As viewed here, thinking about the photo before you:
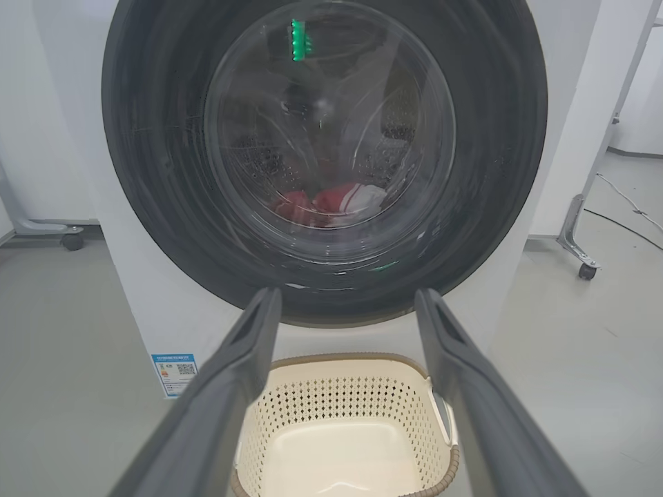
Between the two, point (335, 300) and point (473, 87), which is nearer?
point (473, 87)

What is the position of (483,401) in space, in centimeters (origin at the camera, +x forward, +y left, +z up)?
(6.2, -2.9, -2.9)

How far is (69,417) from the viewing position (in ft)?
1.924

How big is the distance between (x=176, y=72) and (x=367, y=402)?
0.528 m

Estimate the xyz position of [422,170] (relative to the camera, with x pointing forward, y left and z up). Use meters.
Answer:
(0.445, -0.122, 0.104)

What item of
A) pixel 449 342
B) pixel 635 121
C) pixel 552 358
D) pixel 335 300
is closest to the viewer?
pixel 449 342

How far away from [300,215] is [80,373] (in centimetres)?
54.4

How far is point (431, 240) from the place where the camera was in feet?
1.368

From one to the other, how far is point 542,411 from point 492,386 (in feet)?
2.296

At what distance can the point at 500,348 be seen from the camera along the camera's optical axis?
74.2 cm

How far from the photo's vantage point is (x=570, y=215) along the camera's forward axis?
1062 millimetres

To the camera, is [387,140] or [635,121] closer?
[387,140]

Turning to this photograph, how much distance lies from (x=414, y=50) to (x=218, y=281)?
35.5cm

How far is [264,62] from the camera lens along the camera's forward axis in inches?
14.88

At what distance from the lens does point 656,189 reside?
1812 millimetres

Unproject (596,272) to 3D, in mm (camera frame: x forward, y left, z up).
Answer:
(1032, -862, -80)

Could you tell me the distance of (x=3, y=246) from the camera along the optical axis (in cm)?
105.9

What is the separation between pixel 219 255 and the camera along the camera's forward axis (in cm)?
42.4

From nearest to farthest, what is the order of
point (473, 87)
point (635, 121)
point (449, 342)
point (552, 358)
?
1. point (449, 342)
2. point (473, 87)
3. point (552, 358)
4. point (635, 121)

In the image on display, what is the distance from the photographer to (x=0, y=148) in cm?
91.5

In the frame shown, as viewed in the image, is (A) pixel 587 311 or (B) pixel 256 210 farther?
(A) pixel 587 311

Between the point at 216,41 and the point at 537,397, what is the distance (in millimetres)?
772

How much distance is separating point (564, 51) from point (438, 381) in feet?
1.404
